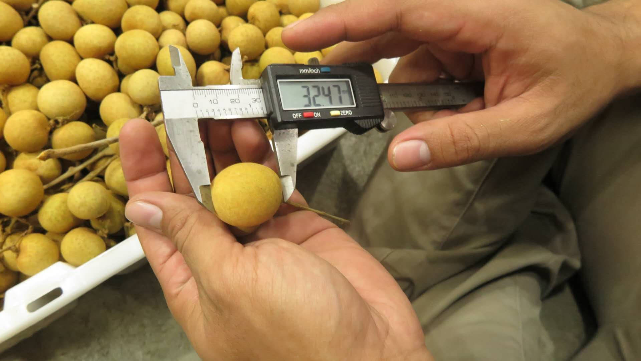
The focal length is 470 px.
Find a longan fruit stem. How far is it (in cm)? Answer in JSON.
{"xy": [318, 212], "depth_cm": 24.5}
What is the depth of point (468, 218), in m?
0.297
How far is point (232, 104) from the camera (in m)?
0.220
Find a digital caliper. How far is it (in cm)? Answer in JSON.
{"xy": [291, 107], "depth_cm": 22.5}
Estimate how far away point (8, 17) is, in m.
0.325
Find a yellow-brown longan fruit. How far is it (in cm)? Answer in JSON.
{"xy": [246, 194], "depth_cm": 20.4}
